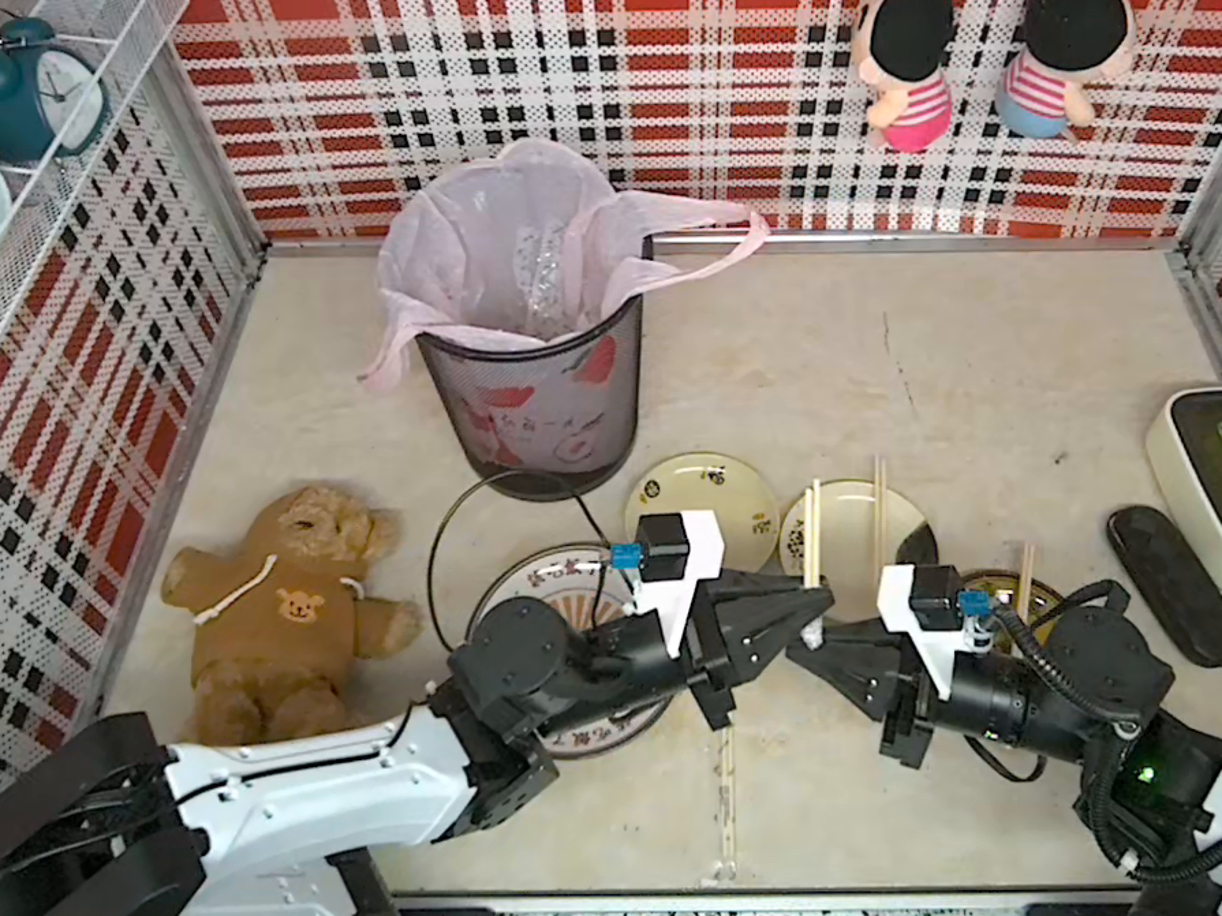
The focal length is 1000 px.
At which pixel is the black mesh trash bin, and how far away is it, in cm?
(559, 418), 89.6 cm
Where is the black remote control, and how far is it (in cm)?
(1183, 591), 91.5 cm
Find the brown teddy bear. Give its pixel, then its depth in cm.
(288, 610), 85.2 cm
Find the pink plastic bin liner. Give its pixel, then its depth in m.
(511, 246), 0.977 m
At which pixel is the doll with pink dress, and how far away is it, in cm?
(903, 36), 97.1 cm
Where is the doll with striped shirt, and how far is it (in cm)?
(1076, 23), 93.3 cm
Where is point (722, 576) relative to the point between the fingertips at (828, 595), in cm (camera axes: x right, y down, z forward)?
-6.9, -1.3, -0.4
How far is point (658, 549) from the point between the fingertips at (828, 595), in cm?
14.3
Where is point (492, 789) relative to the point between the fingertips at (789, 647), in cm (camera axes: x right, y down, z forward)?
-18.8, 5.2, -10.4
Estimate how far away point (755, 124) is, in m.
1.17
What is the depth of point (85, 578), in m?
0.95
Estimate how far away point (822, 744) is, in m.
0.86
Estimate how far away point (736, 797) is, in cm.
82.5
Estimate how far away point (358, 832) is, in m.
0.54
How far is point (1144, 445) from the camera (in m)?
1.04
